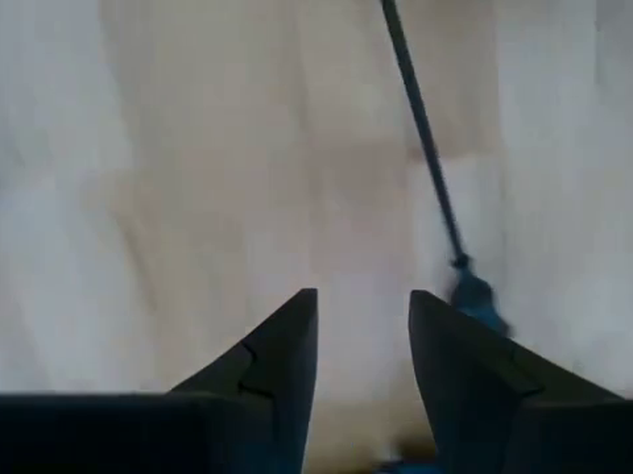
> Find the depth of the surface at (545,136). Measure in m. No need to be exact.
0.21 m
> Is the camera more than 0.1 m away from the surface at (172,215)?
yes
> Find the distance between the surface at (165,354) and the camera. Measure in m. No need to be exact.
0.26 m
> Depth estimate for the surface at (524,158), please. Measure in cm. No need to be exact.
21 cm
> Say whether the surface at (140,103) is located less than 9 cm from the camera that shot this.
no
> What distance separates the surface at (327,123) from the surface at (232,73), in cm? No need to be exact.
5 cm
